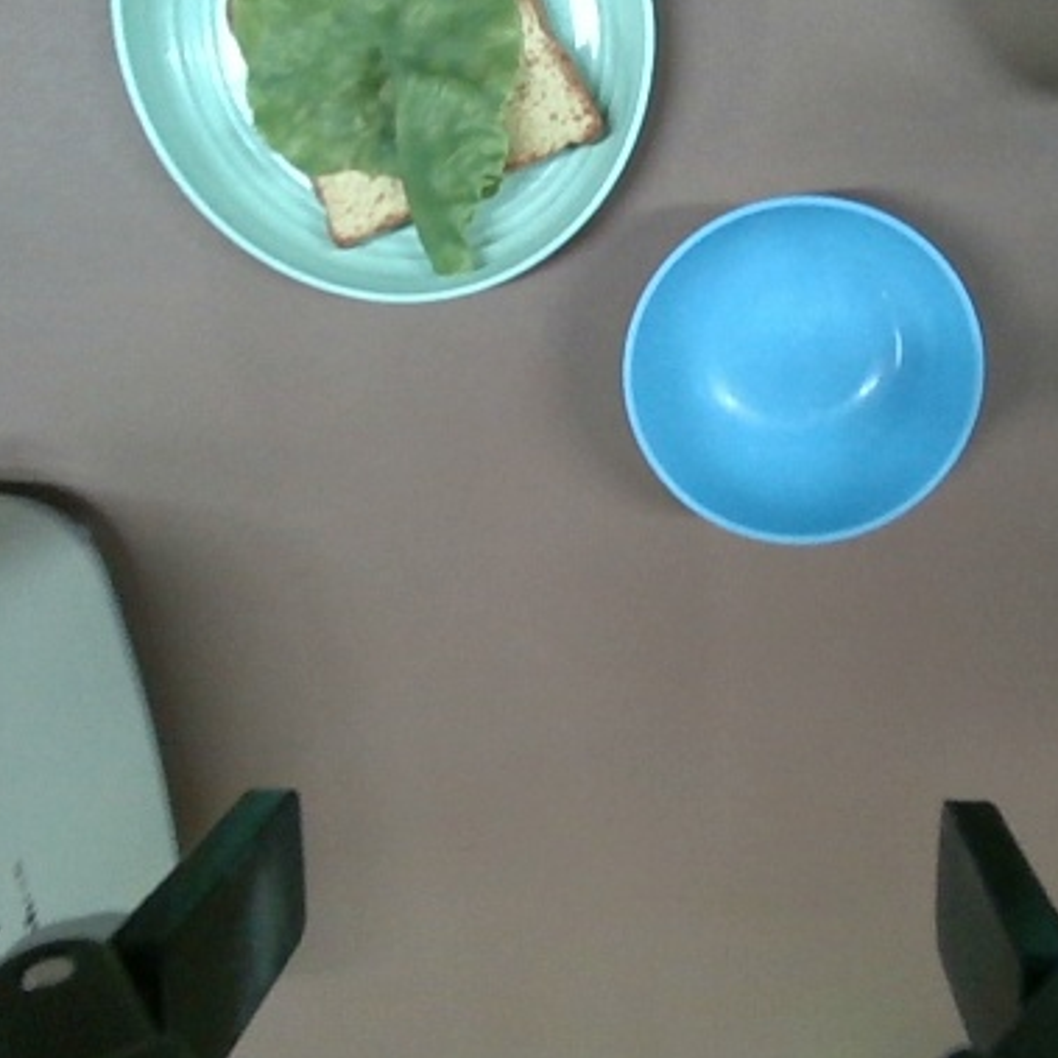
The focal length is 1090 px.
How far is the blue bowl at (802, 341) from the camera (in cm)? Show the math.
Physical size ≈ 13.6 cm
Edge pixels: (623, 369), (984, 369)
Apparent size = 984 - 623 = 361 px
Distance = focal length * physical size / apparent size = 1090 * 13.6 / 361 = 41.1 cm
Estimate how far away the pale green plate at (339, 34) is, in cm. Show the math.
Physical size ≈ 20.1 cm
Edge pixels: (115, 34), (654, 34)
Apparent size = 654 - 115 = 539 px
Distance = focal length * physical size / apparent size = 1090 * 20.1 / 539 = 40.6 cm
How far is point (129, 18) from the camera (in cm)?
39.9
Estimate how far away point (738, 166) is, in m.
0.437
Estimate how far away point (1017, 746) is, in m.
0.523
